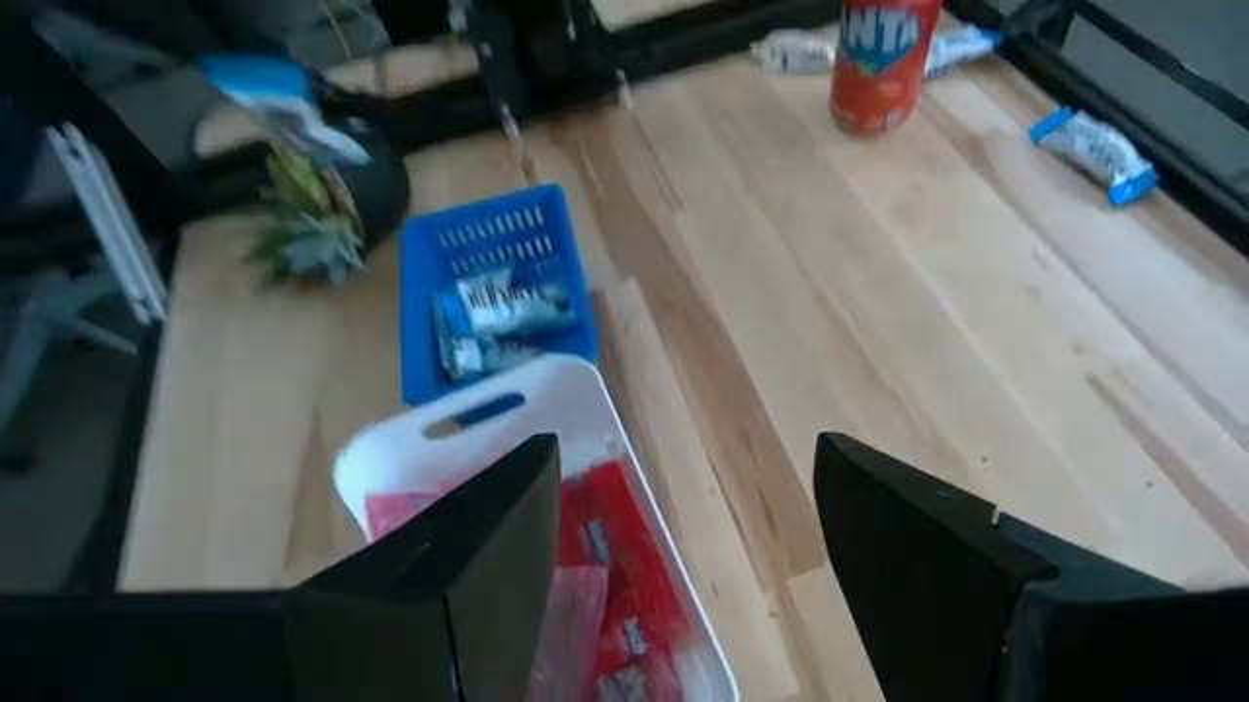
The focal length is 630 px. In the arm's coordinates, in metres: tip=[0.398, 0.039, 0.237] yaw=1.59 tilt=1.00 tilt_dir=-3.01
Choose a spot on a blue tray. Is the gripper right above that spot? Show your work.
Blue tray: at (510, 231)
Where the gripper would land: (741, 679)
Error right in the image ≈ -0.136 m
Error up in the image ≈ 0.287 m
Image right, in the arm's axes = (cos(yaw), sin(yaw)) = (cos(1.59), sin(1.59)) = (-0.019, 1.000)
Image up, in the arm's axes = (-sin(yaw), cos(yaw)) = (-1.000, -0.019)
Move = error right × image right + error up × image up = -0.136 × (-0.019, 1.000) + 0.287 × (-1.000, -0.019) = (-0.284, -0.141) m
New position = tip + move = (0.398, 0.039) + (-0.284, -0.141) = (0.114, -0.102) m
Length of the move = √((-0.284)² + (-0.141)²) = 0.317 m
Lined up (within 0.02 m)? 0.317 ≥ 0.02, so no
